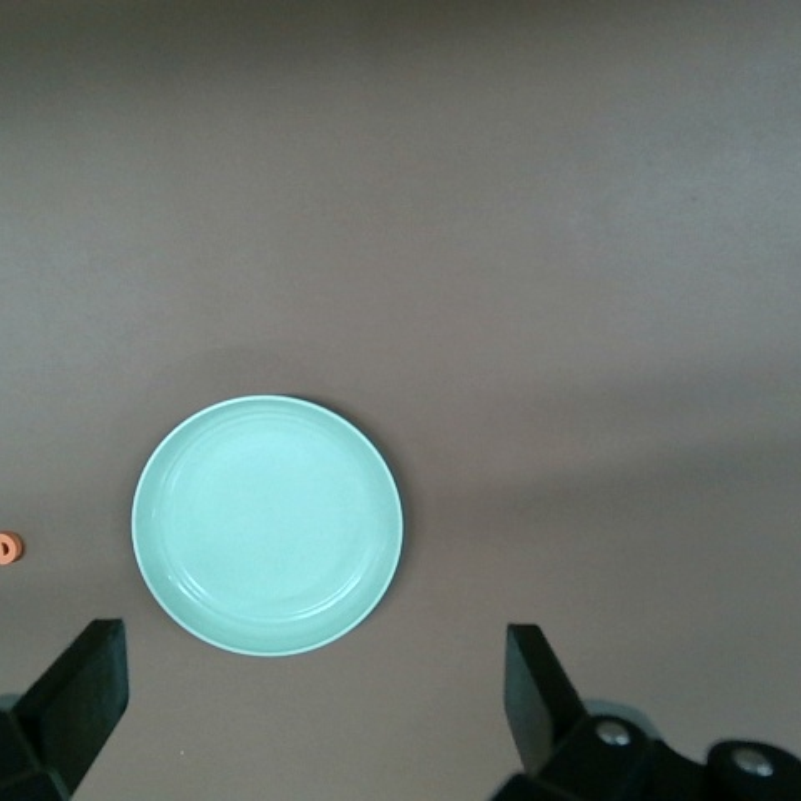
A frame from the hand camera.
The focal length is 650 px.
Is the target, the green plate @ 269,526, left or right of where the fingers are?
left
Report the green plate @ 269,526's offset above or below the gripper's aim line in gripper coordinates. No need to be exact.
3 in down
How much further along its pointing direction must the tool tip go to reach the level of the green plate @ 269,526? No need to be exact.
13 in
